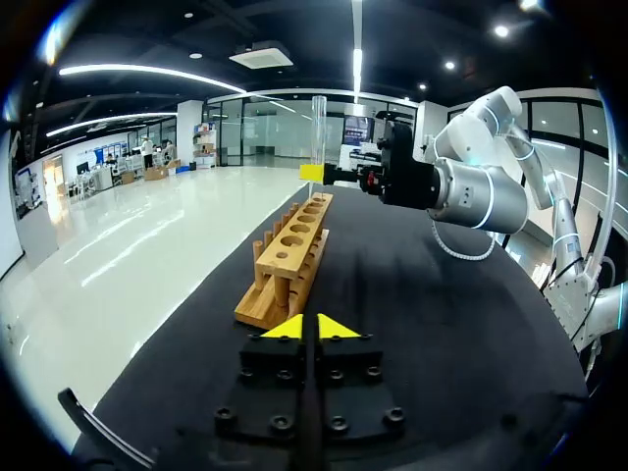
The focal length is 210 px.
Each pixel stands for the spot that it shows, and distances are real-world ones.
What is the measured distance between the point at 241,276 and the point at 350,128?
17.692 feet

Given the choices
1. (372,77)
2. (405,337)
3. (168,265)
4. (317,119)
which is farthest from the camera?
(372,77)

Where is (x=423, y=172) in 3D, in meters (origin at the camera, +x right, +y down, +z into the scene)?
(0.139, -0.090, 0.241)

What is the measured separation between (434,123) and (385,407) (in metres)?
5.81

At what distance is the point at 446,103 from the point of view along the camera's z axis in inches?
144.43

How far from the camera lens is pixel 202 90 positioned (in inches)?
155.21

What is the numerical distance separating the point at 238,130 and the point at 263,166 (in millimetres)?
1494

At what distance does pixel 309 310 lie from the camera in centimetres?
23.5

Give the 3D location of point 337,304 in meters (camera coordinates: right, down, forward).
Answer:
(0.023, 0.081, 0.249)

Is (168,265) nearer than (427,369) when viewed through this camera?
No

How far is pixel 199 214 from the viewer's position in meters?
2.74

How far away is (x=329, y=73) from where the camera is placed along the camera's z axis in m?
3.62

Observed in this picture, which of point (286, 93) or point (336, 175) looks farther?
point (286, 93)

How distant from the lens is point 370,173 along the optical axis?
261 mm

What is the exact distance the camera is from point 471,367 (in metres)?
0.15

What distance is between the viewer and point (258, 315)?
0.656 ft

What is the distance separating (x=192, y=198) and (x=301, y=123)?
3.81 metres
